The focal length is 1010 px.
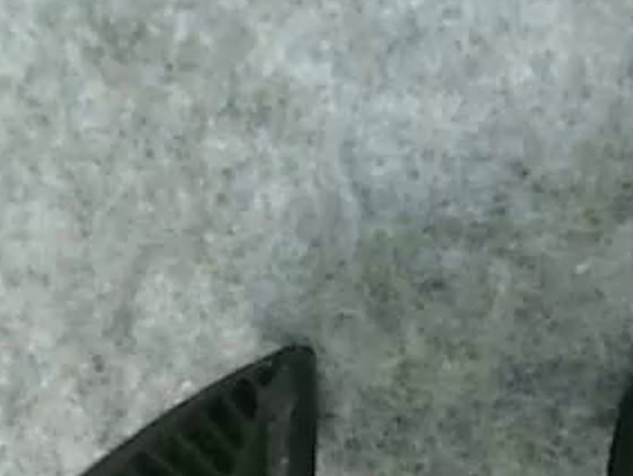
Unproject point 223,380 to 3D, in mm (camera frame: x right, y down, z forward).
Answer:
(-10, 15, 112)

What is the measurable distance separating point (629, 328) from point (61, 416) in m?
0.068

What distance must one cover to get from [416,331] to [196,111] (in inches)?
1.42

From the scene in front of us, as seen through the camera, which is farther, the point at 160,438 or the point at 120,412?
the point at 120,412

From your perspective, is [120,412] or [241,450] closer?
[241,450]

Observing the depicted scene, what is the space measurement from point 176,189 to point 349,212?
19 mm

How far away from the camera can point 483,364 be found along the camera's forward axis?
12.1 cm

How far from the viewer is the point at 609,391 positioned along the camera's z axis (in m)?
0.122

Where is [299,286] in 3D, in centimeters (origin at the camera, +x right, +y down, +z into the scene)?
(-0.2, 0.6, 11.8)

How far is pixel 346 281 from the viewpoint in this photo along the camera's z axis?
0.386 feet

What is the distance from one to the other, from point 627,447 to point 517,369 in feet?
0.051

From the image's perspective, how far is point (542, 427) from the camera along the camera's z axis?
0.404ft

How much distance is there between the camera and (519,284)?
0.118m

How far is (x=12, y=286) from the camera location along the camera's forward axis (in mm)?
117

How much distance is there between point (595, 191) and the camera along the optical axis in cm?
11.5

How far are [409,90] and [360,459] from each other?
45 mm

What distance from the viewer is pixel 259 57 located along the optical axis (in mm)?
111

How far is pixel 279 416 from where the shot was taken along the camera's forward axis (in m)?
0.105

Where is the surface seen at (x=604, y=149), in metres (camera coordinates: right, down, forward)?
(0.033, -0.010, 0.114)
